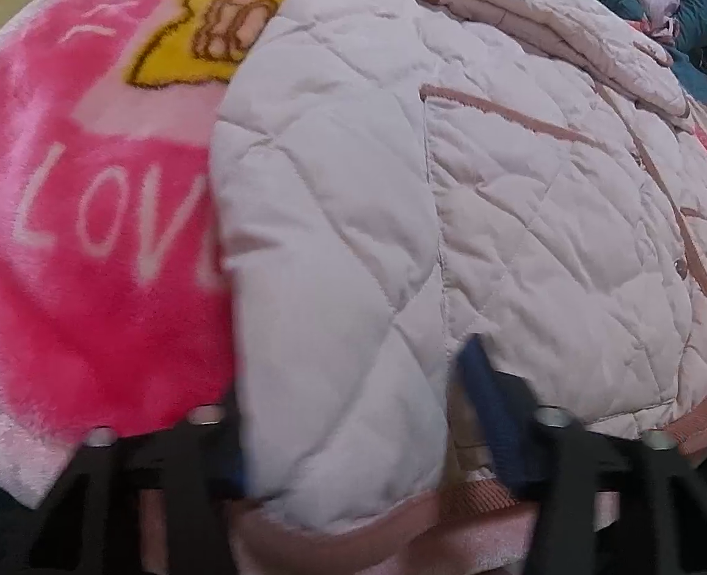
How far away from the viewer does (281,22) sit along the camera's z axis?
17.5 cm

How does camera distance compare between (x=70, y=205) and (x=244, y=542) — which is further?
(x=70, y=205)

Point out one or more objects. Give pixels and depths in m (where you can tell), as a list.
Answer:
- pale pink quilted jacket (501,170): 0.151 m
- bright pink bear blanket (43,231)

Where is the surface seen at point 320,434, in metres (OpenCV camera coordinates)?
(-0.009, 0.037, 0.089)

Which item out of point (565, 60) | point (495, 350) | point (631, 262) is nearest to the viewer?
point (495, 350)

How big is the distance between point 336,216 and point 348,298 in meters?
0.028

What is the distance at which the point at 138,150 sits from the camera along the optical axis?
0.473 feet

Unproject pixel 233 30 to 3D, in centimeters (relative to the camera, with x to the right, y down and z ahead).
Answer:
(-8.5, -16.9, 20.1)

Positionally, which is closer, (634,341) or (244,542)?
(244,542)

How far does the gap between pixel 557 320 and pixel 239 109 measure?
0.151 m

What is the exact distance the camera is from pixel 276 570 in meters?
0.083

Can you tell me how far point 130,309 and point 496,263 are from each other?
13.4 cm

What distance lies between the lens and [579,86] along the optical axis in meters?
0.252

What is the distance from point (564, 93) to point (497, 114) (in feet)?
0.395

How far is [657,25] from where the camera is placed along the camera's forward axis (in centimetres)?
62.3

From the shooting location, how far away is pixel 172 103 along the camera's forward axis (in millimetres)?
164

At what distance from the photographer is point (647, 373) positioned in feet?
0.434

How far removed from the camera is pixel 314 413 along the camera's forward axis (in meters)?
0.091
